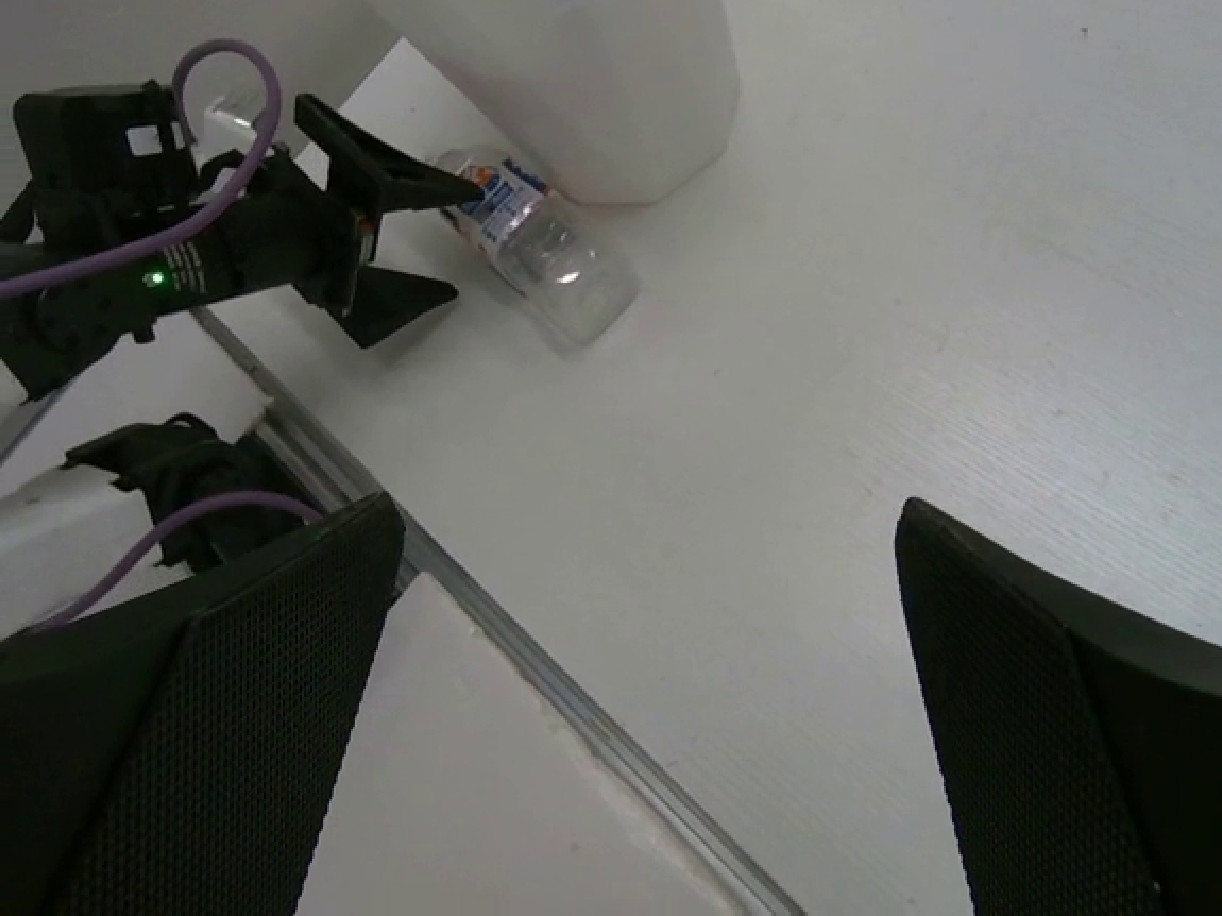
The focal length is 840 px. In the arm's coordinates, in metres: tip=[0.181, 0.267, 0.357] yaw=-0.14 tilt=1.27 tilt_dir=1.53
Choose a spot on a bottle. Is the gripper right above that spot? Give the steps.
Bottle: pixel (521, 224)
Going straight down, the gripper lands at: (858, 667)
Error right in the image: about -0.198 m
Error up in the image: about 0.284 m
Image right, in the arm's axes = (cos(yaw), sin(yaw)) = (cos(-0.14), sin(-0.14)) = (0.990, -0.140)
Image up, in the arm's axes = (-sin(yaw), cos(yaw)) = (0.140, 0.990)
Move = error right * image right + error up * image up = -0.198 * (0.990, -0.140) + 0.284 * (0.140, 0.990) = (-0.156, 0.309) m
Goal = tip + move = (0.181, 0.267) + (-0.156, 0.309) = (0.025, 0.576) m
Length of the move = sqrt((-0.156)^2 + 0.309^2) = 0.346 m
Lined up (within 0.02 m)? 0.346 >= 0.02, so no
